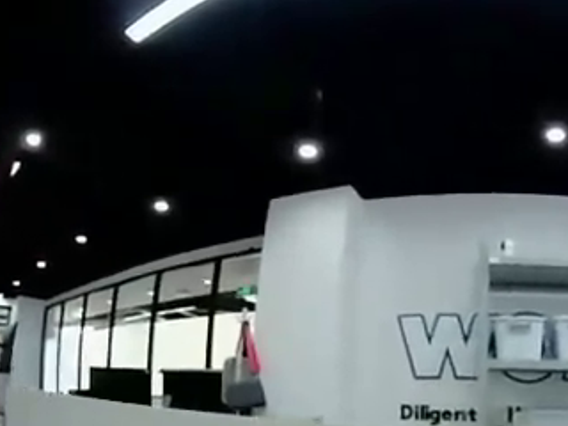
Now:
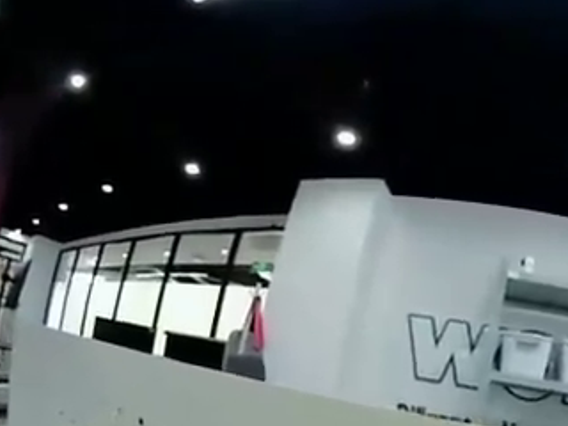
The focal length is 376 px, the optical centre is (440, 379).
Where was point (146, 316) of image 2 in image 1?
[140, 358]
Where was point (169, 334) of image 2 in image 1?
[165, 372]
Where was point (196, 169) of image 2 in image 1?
[165, 206]
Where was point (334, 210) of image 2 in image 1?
[308, 224]
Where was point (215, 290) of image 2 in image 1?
[204, 321]
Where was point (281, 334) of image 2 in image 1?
[274, 355]
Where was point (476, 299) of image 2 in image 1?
[463, 290]
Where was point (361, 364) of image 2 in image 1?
[358, 372]
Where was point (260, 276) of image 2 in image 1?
[245, 300]
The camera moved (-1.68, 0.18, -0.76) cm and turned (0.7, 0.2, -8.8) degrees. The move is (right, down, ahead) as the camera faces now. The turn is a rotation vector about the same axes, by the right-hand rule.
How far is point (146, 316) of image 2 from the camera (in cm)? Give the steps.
In image 1: (140, 358)
Lens distortion: too large to triangulate
Estimated depth ≈ 350.6 cm
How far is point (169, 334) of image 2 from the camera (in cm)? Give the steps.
In image 1: (165, 372)
Lens distortion: too large to triangulate
Estimated depth ≈ 323.6 cm
